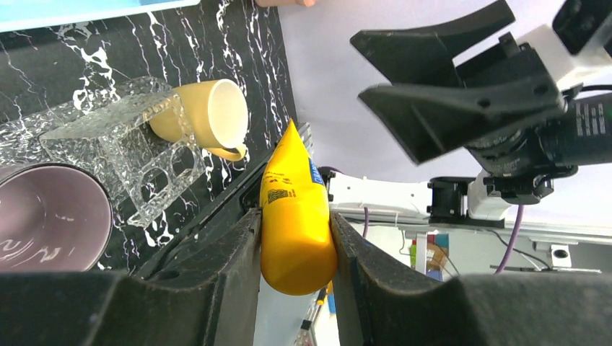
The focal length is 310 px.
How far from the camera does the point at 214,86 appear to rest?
34.4 cm

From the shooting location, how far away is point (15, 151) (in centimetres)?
26.5

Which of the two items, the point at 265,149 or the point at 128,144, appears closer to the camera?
the point at 128,144

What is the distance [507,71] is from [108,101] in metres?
0.382

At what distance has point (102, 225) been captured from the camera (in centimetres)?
25.1

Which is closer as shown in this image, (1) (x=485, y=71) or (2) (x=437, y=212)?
(1) (x=485, y=71)

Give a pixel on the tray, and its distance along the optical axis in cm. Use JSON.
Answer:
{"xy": [115, 145], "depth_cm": 25.9}

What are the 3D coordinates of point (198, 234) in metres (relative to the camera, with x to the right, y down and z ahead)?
(-0.159, 0.092, 0.488)

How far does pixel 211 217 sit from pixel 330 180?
22.7cm

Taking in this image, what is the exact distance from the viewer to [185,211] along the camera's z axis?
18.08 inches

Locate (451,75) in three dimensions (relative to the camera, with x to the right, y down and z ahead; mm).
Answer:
(128, -86, 263)

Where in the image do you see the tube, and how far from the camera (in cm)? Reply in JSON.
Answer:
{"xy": [292, 216], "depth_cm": 12.6}

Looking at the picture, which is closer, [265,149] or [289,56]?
[265,149]

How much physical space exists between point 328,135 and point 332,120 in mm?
46

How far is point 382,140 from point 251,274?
78.8 cm

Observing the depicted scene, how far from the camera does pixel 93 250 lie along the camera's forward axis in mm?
245

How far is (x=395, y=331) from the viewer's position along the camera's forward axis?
5.4 centimetres

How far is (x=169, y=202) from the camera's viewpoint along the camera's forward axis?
12.75 inches

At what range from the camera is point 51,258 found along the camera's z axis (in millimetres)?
244
